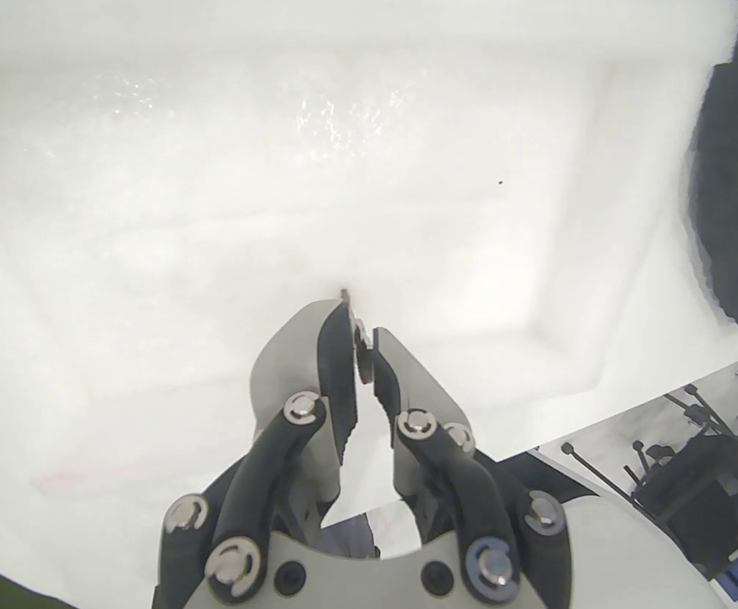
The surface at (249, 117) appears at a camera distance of 11.3 centimetres.
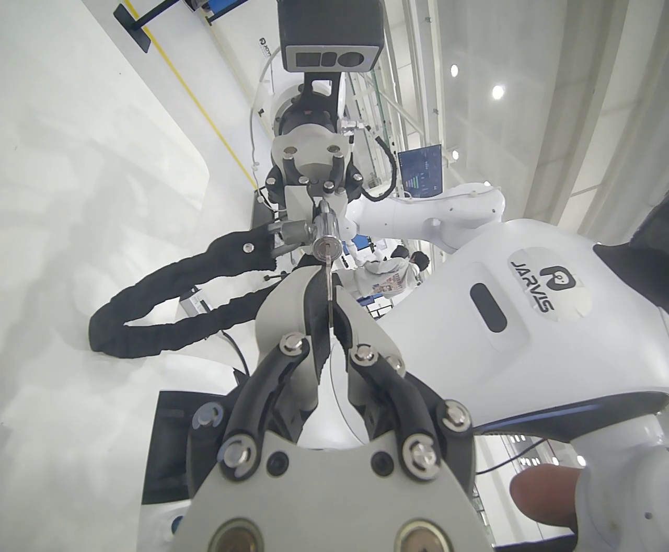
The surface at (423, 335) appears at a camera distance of 36.2 centimetres.
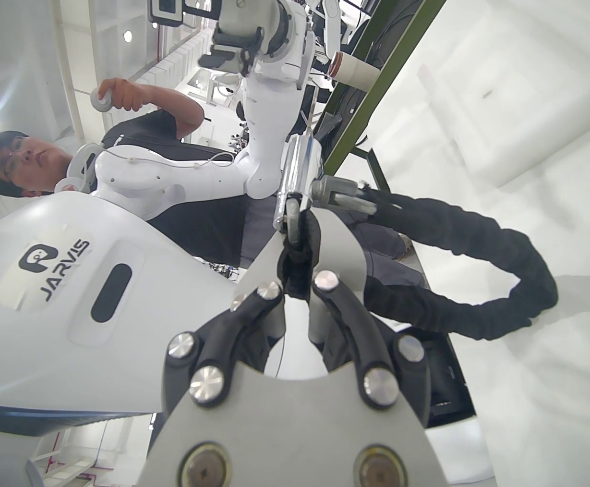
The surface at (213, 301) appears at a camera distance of 36.4 centimetres.
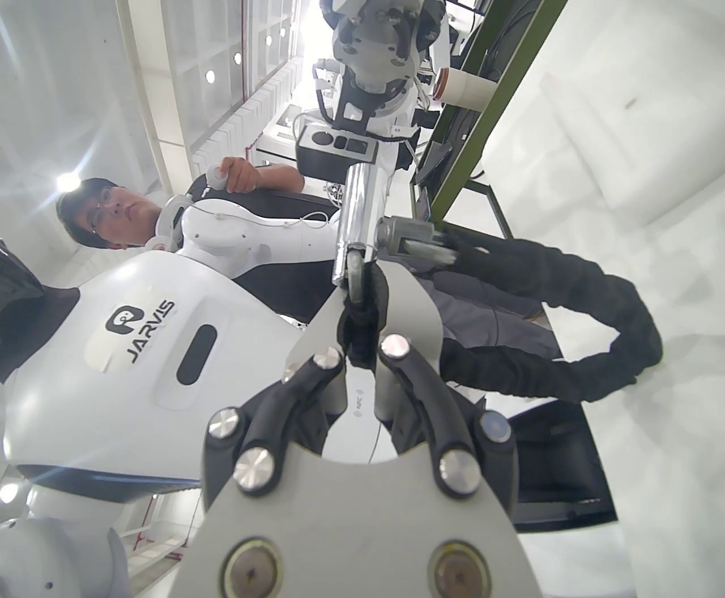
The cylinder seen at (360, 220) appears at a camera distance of 11.0 centimetres.
